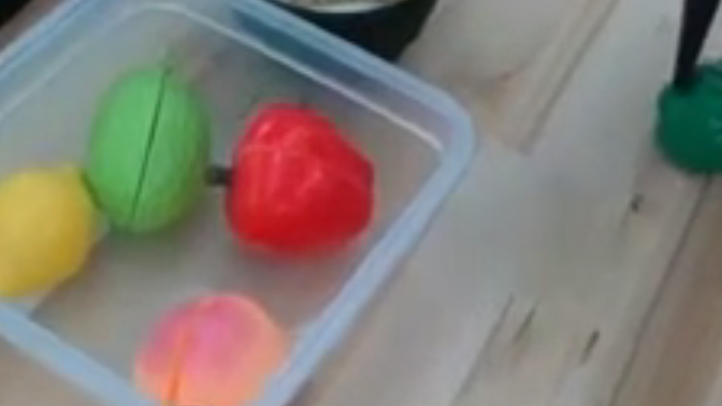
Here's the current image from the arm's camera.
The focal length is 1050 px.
Q1. A person stands opposite the camera, facing it. Is 'reach left from the green fruit at pixel (149, 133)' the right advice for getting the lemon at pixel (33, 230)?
A1. no

Q2. Once the image is turned upside down by a half-turn rotation, is the lemon on the right or left of the green fruit at pixel (149, 133)?
A2. right

